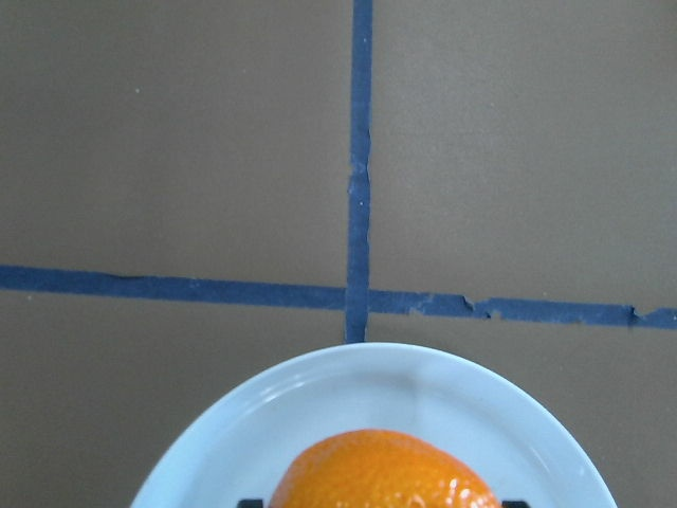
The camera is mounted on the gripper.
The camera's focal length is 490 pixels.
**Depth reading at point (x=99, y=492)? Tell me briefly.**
About 7.2 inches from the camera.

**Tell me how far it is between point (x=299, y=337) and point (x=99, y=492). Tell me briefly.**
Roughly 3.7 inches.

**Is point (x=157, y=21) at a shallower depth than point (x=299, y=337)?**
No.

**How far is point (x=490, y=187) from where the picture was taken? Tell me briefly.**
Estimated at 9.0 inches.

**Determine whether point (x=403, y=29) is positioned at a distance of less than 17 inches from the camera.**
Yes.

